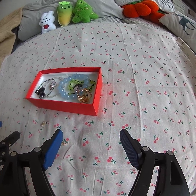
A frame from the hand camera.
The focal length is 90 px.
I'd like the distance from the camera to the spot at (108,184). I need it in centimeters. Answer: Roughly 11.9 cm.
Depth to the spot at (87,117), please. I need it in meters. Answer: It's roughly 0.197 m from the lens.
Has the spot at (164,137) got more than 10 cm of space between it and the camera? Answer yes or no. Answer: yes
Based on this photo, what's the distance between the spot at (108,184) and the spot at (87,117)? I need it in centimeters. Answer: Best guess: 15.0 cm.
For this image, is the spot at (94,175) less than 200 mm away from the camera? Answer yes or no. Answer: yes
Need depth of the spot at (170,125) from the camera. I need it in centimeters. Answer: Maybe 16.5 cm.
